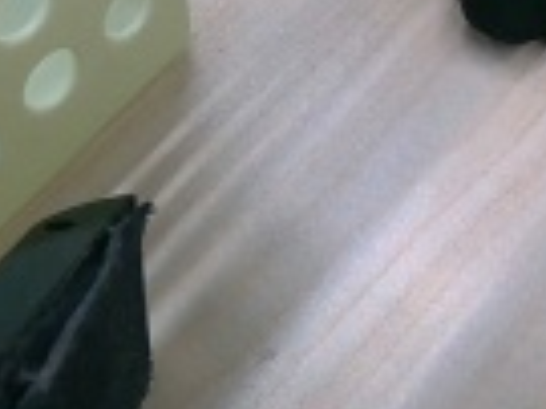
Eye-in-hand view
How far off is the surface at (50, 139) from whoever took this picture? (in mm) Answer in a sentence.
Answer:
Seen from the camera, the surface at (50, 139) lies at a depth of 130 millimetres.
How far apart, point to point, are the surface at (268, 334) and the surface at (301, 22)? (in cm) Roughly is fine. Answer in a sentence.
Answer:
The distance from the surface at (268, 334) to the surface at (301, 22) is 6 centimetres.
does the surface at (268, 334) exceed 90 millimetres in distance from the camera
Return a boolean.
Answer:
True
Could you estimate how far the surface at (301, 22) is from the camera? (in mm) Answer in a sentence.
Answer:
Relative to the camera, the surface at (301, 22) sits at a depth of 153 millimetres.
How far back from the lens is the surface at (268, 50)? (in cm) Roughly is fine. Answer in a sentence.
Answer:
The camera sees the surface at (268, 50) at a depth of 15 centimetres.
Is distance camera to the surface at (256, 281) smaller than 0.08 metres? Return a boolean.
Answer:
False
